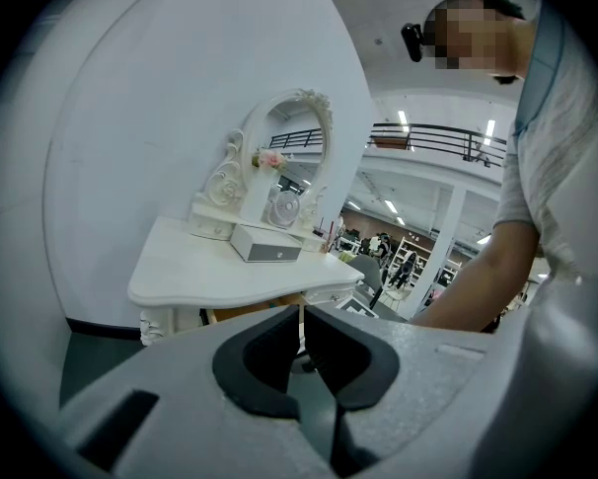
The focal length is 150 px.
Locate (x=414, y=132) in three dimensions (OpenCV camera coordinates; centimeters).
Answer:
(270.0, -246.4, 243.8)

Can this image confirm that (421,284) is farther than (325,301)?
Yes

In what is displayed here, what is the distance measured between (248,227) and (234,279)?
0.795 ft

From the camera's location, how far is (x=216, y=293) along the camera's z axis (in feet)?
0.91

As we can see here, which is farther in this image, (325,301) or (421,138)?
(421,138)

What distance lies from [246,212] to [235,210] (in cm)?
6.5

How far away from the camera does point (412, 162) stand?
231.3 centimetres

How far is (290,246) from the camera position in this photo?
56.3cm

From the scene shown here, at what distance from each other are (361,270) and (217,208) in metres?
1.40

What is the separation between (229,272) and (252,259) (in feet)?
0.33

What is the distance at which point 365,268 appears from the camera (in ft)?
4.75

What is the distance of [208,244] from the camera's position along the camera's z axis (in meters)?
0.45

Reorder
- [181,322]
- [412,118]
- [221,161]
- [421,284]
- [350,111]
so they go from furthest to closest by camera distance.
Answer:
1. [412,118]
2. [421,284]
3. [350,111]
4. [221,161]
5. [181,322]

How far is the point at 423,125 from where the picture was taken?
2.33 m

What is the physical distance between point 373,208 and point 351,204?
2.447 feet

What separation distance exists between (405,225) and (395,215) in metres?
0.64

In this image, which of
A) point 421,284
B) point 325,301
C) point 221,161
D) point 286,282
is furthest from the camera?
point 421,284

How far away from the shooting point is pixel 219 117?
444 millimetres

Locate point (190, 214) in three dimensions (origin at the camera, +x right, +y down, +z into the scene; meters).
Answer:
(-0.370, -0.081, 0.443)

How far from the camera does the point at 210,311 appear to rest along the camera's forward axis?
29.3cm

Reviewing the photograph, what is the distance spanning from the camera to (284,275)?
0.48 meters

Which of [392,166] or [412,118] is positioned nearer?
[392,166]

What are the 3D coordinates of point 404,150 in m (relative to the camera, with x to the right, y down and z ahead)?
(2.171, -1.822, 2.386)
